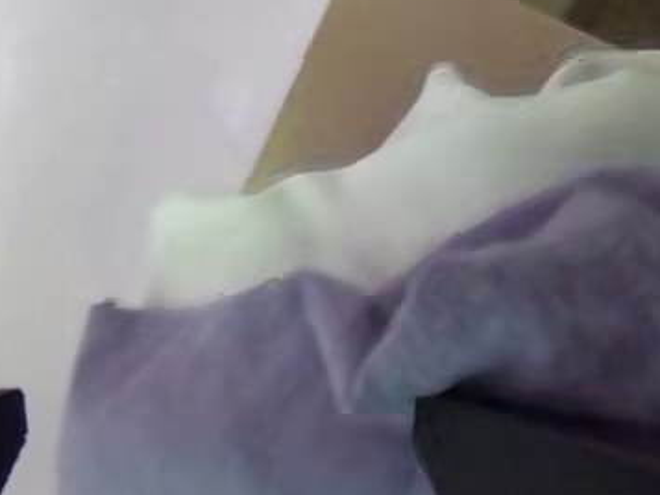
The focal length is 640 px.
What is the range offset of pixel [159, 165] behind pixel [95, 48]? 4.0in
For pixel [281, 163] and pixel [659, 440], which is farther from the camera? pixel [281, 163]
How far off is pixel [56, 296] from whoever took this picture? 20.6in
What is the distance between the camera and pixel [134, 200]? 20.8in
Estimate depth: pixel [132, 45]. 17.6in
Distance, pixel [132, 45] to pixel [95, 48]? 1.2in
